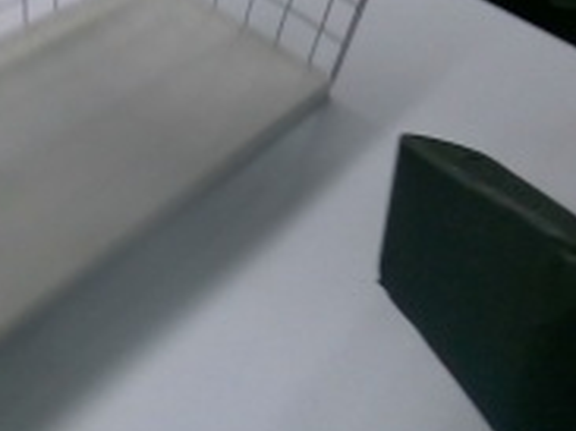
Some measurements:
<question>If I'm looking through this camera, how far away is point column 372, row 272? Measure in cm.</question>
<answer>35.6</answer>
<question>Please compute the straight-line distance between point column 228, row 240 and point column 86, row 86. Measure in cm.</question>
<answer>11.7</answer>
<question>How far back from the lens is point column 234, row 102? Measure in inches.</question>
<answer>15.2</answer>
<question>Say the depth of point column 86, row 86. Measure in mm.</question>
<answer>362</answer>
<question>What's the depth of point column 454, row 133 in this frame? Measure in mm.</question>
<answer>448</answer>
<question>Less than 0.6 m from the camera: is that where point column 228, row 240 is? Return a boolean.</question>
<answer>True</answer>
